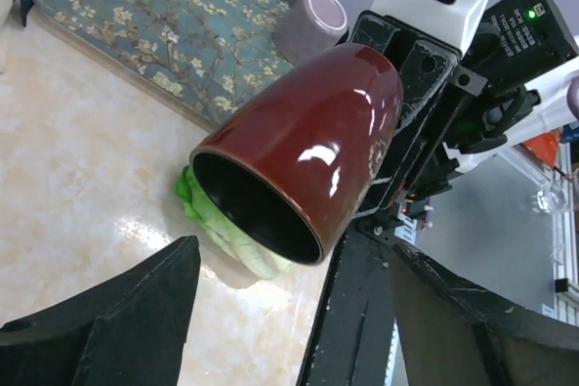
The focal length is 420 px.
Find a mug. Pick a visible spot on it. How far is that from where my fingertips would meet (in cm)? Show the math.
Where the fingertips would meet: at (290, 250), depth ~ 14.9 cm
Mug: at (309, 147), depth ~ 14.9 cm
Ahead = object depth - fingertip depth = 14.9 - 14.9 = 0.0 cm
Right of the fingertips ~ 0.7 cm
Down from the fingertips ~ -3.6 cm
Straight-line distance = sqrt(ahead**2 + right**2 + down**2) = sqrt(0.0**2 + 0.7**2 + (-3.6)**2) = 3.7 cm
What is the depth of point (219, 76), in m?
0.592
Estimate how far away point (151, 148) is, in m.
0.514
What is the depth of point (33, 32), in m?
0.484
